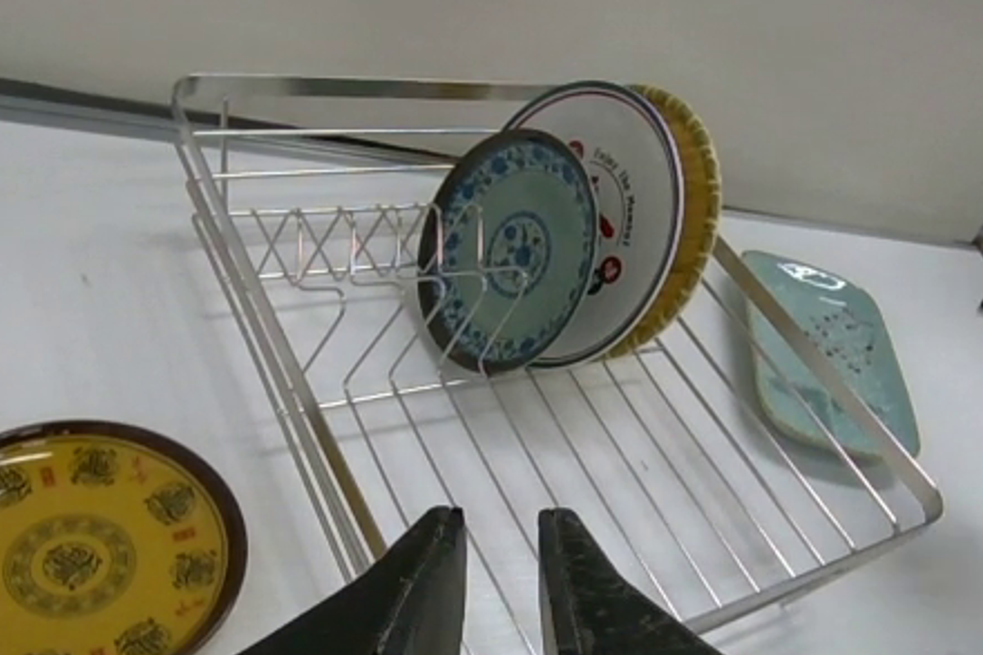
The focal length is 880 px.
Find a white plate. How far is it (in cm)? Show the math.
Location: (606, 124)
Endpoints: (588, 84), (614, 340)
Size in the image = √((614 - 588)² + (340 - 84)²) = 257 px
Real size ≈ 16.0 cm
Distance from the camera = focal length × real size / size in the image = 880 × 16.0 / 257 = 54.8 cm
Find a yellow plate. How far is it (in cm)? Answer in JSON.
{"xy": [74, 544], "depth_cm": 41.1}
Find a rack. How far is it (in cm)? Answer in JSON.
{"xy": [727, 517], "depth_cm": 56.8}
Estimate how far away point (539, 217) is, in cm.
53.1
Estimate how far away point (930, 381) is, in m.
0.755
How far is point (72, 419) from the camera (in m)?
0.457
